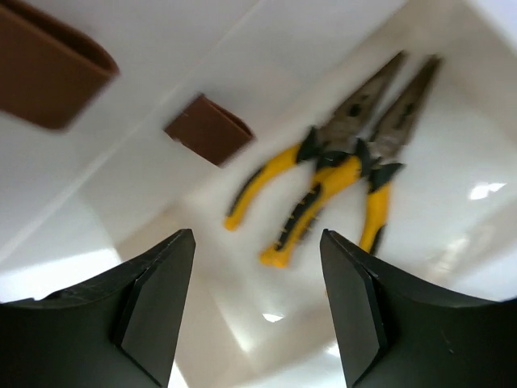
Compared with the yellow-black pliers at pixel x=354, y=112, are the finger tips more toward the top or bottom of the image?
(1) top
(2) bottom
2
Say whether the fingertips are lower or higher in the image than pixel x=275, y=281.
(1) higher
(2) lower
1
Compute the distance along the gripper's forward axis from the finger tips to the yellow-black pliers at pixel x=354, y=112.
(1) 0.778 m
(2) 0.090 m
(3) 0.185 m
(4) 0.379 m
2
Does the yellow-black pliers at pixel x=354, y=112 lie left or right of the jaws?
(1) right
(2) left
1
